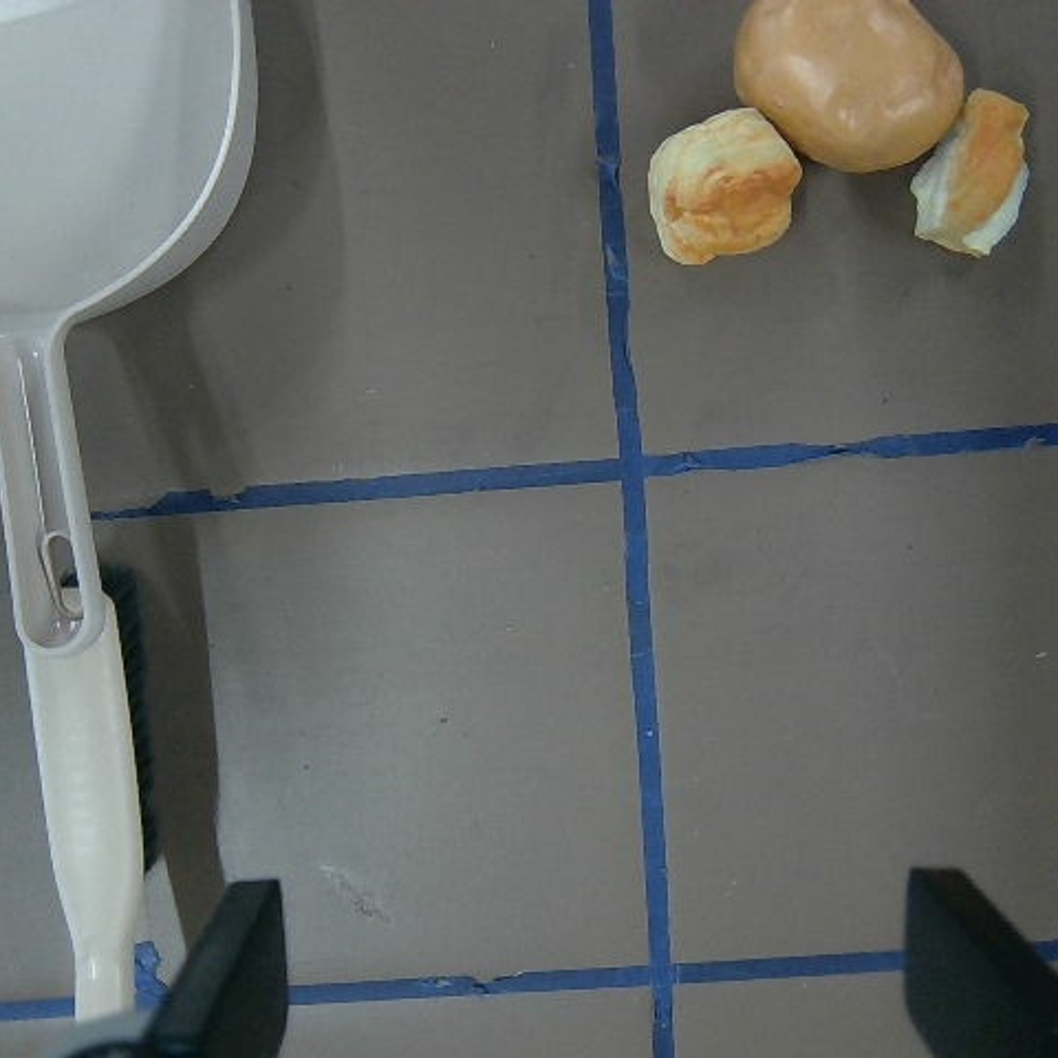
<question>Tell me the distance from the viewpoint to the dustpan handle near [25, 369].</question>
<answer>39.9 cm.</answer>
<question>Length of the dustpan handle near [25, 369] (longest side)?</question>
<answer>12.5 cm.</answer>
